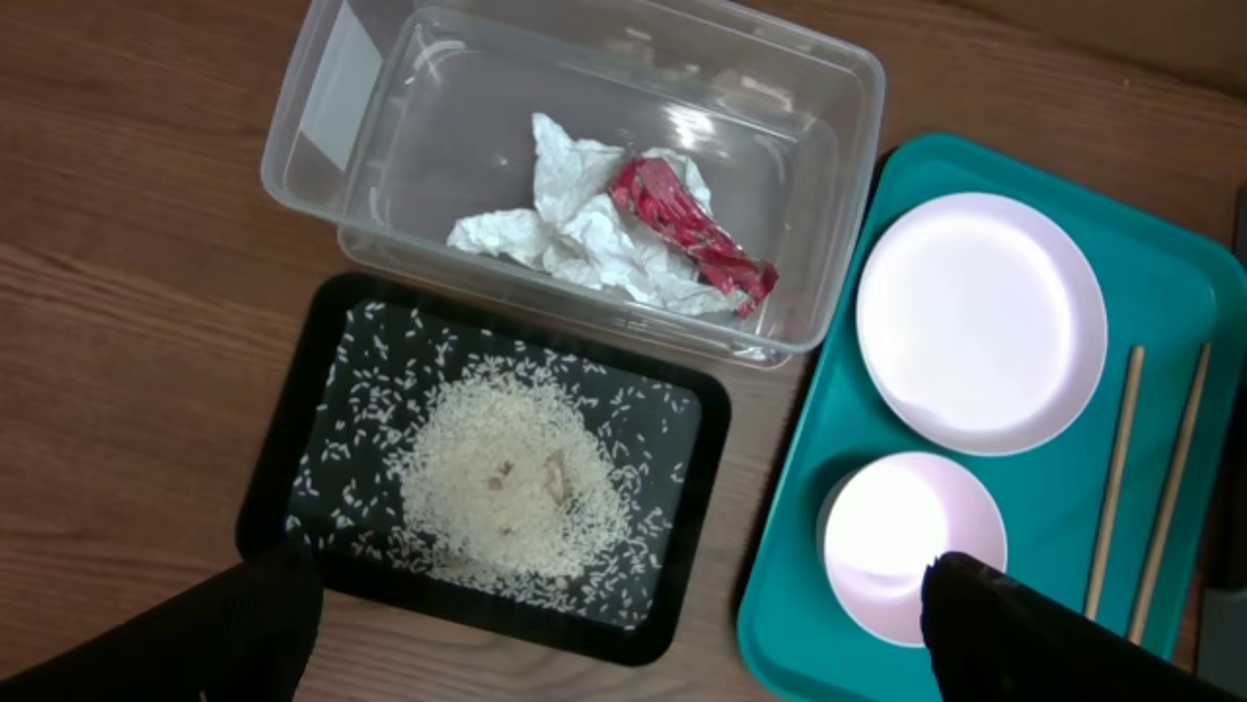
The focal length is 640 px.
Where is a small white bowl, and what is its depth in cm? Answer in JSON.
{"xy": [910, 509], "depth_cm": 44.6}
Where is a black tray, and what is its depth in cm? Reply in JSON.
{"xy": [357, 576], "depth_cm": 40.7}
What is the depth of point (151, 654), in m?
0.062
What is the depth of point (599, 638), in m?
0.418
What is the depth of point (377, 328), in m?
0.423
